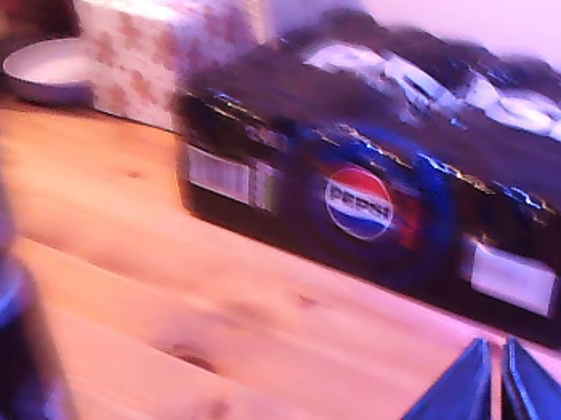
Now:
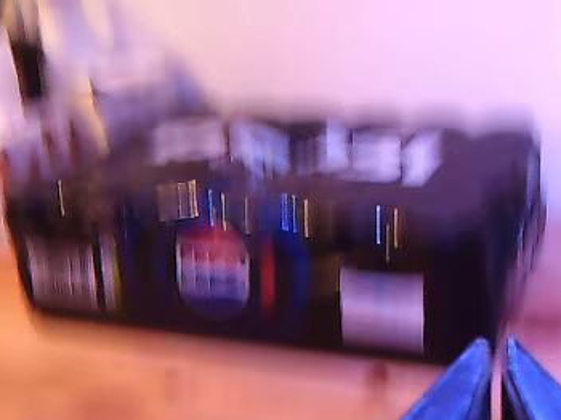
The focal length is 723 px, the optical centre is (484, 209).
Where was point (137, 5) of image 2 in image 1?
out of view
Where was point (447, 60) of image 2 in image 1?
out of view
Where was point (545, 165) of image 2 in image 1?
out of view
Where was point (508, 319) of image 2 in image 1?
out of view
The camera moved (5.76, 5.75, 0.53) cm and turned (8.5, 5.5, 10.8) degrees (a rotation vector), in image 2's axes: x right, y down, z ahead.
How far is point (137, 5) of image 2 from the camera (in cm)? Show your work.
Match in image 1: out of view, so can't triangulate
Estimated depth: about 76.5 cm
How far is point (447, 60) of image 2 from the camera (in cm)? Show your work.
Match in image 1: out of view, so can't triangulate
Estimated depth: about 70.1 cm
